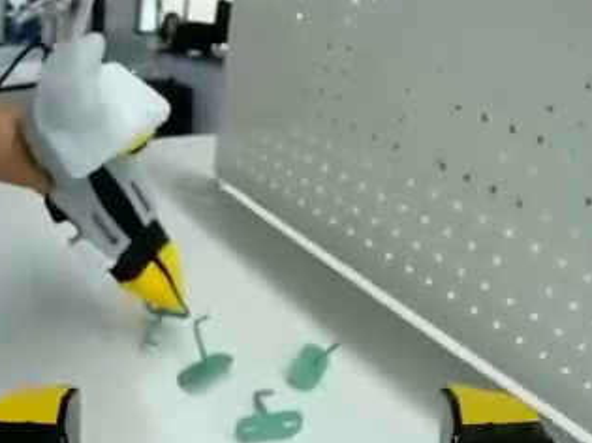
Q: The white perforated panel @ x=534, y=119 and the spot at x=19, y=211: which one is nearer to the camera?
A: the white perforated panel @ x=534, y=119
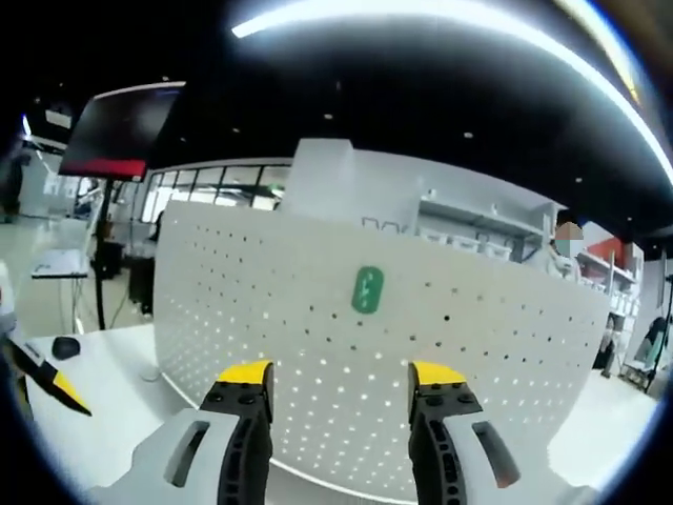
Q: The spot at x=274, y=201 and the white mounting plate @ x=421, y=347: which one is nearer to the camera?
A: the white mounting plate @ x=421, y=347
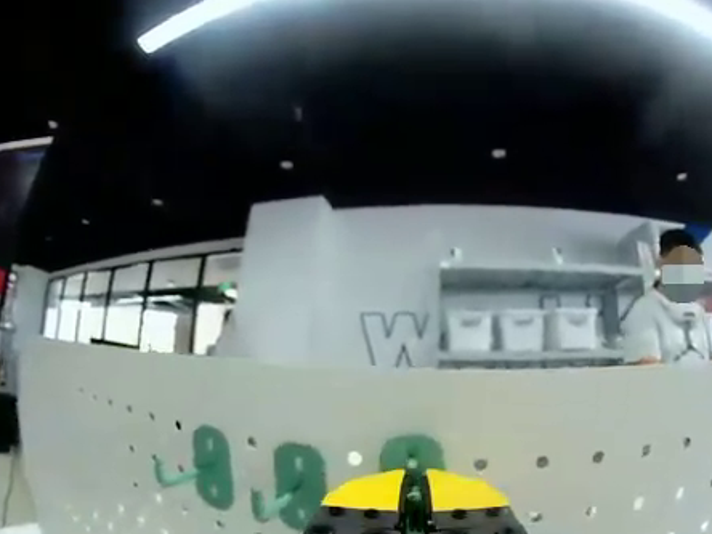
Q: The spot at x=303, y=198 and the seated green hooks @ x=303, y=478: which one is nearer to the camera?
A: the seated green hooks @ x=303, y=478
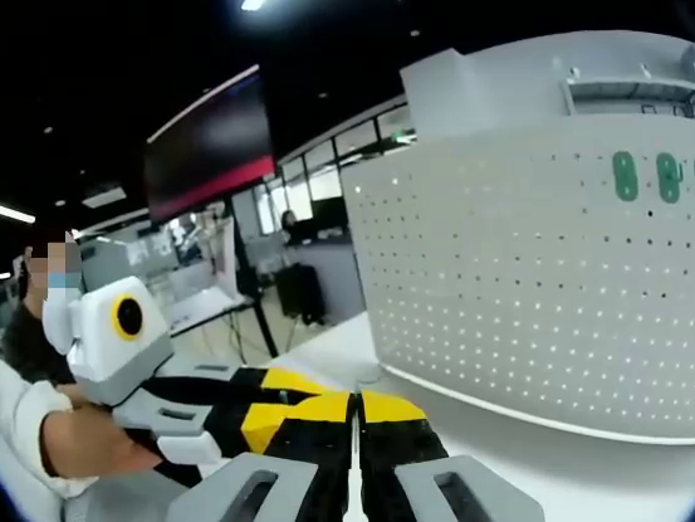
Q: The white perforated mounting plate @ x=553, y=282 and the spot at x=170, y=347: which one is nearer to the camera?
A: the spot at x=170, y=347
